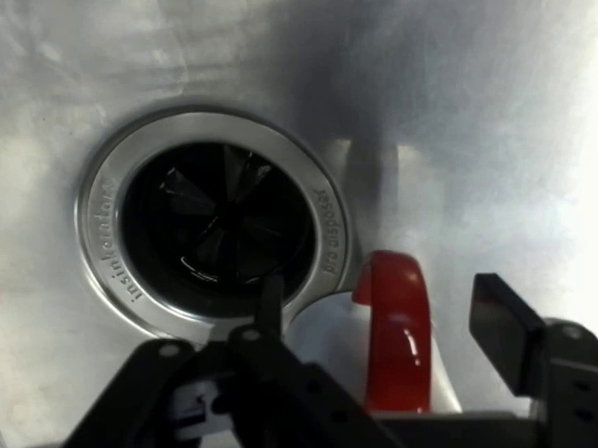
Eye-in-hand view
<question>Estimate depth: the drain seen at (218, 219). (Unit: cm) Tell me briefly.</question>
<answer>Its depth is about 24.6 centimetres.</answer>
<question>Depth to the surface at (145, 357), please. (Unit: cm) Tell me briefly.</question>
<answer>Somewhere near 10.9 centimetres.</answer>
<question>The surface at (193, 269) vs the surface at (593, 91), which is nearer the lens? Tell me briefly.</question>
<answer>The surface at (593, 91) is closer to the camera.</answer>
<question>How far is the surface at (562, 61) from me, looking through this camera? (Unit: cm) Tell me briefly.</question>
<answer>Close to 17.9 centimetres.</answer>
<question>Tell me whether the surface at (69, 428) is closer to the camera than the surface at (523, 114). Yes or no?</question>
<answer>No</answer>
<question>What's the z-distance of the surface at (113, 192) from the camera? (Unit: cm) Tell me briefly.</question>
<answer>21.3 centimetres, roughly.</answer>
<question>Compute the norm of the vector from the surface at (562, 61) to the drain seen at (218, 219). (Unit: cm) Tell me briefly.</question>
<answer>Around 15.6 centimetres, point to point.</answer>
